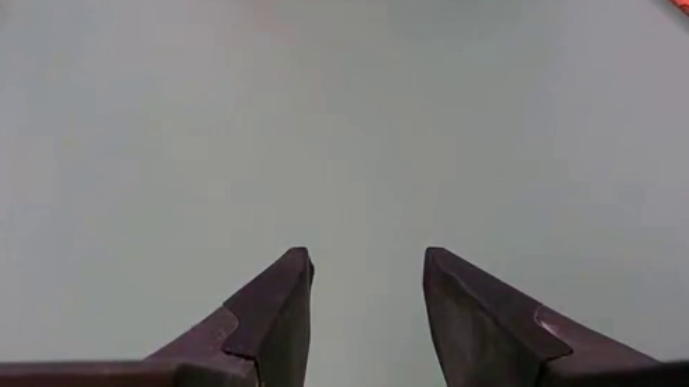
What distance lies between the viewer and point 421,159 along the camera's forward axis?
27.8 cm

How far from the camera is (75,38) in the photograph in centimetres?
38.0

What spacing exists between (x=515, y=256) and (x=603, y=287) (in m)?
0.043

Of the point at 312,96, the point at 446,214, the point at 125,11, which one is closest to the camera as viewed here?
the point at 446,214

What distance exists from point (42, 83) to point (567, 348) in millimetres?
429

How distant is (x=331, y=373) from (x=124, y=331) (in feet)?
0.424

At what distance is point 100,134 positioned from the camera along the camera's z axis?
0.332 metres

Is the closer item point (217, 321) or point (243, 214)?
point (217, 321)

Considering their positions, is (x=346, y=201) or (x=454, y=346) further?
(x=346, y=201)

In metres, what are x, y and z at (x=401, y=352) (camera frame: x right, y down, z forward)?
(0.029, 0.082, 0.236)

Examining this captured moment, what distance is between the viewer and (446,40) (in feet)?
1.018

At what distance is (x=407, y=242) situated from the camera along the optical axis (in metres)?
0.259

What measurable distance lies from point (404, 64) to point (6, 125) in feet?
1.046

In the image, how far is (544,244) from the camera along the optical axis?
245 mm

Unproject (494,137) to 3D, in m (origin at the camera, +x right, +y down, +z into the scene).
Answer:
(0.089, -0.034, 0.275)

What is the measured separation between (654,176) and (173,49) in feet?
1.100

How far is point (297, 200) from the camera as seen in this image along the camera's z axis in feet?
0.924

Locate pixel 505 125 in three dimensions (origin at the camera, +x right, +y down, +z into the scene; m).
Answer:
(0.096, -0.040, 0.277)

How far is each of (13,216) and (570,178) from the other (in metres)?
0.371

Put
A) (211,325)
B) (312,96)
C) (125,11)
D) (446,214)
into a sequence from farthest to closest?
(125,11) → (312,96) → (446,214) → (211,325)

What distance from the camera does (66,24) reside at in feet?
1.279

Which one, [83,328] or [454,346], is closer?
[454,346]

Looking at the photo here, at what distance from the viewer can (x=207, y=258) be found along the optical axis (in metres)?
0.277
